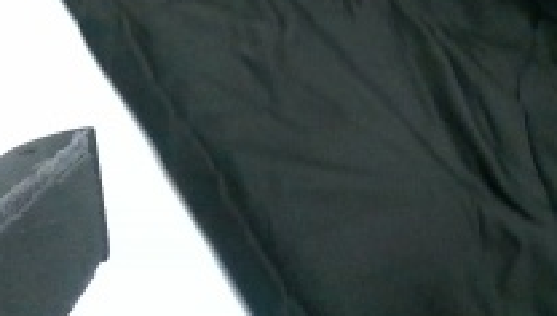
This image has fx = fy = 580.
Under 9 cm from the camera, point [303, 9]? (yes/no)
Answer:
No.
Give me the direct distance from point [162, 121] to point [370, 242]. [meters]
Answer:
Approximately 0.069 m.
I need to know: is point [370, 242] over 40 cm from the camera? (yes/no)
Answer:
No.
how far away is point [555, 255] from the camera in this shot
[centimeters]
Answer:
Approximately 16.9 cm.
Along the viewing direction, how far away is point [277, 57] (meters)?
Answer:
Approximately 0.194 m.
